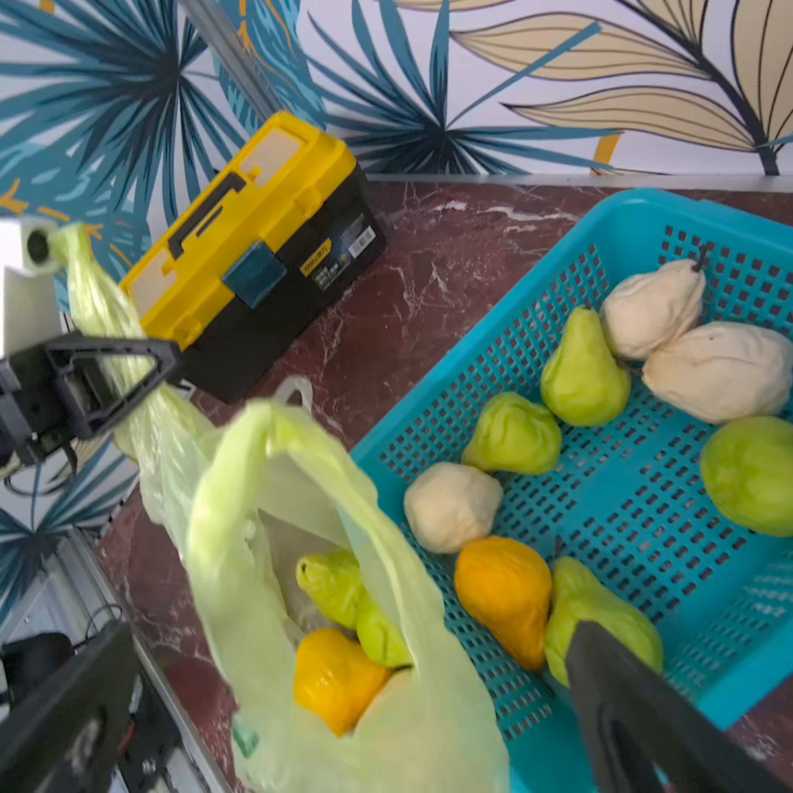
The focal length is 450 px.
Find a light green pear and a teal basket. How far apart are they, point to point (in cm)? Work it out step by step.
Light green pear: pixel (776, 469), depth ≈ 27.1 cm
Teal basket: pixel (745, 601), depth ≈ 27.6 cm
Gap in the image plane ≈ 7.9 cm
Depth gap = 27.6 - 27.1 = 0.5 cm
Straight-line distance = √(gap in the image plane² + depth gap²) = √(7.9² + 0.5²) = 7.9 cm
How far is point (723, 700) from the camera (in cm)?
21.9
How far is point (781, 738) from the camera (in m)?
0.272
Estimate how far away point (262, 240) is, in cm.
53.3
